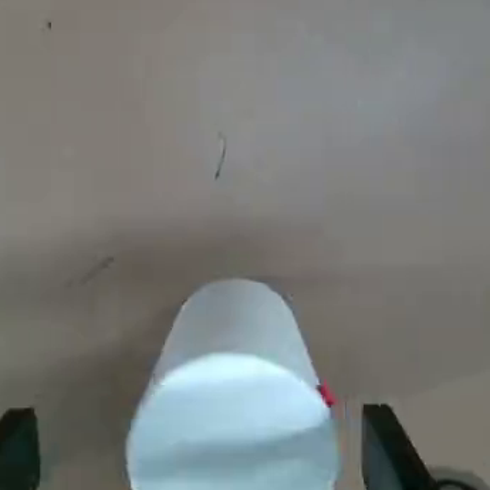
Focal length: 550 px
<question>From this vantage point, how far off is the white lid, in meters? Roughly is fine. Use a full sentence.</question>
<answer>The picture puts the white lid at a depth of 0.14 metres.</answer>
